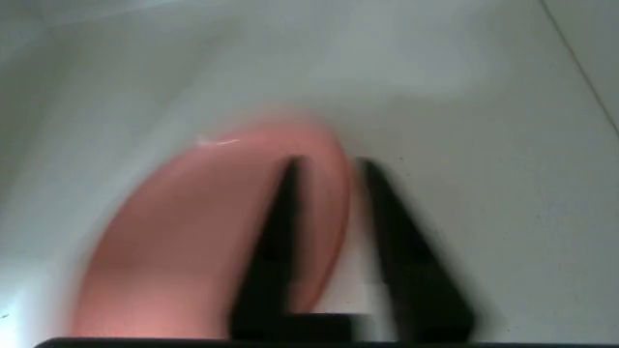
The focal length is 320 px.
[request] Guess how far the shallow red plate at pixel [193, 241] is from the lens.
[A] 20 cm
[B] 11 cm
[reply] A
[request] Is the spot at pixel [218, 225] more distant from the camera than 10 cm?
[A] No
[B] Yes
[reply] B
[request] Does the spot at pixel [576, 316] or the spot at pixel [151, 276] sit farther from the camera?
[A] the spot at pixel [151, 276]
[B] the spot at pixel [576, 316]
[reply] A
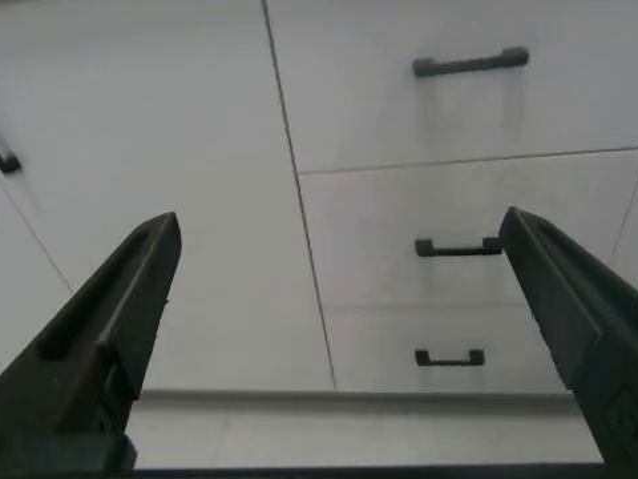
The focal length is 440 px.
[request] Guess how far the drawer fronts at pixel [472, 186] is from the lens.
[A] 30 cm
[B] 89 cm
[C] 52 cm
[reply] C
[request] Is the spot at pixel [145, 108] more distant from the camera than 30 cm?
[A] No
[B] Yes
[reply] B
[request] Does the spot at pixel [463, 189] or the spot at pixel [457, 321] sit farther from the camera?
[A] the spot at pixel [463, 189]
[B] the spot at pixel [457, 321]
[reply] B
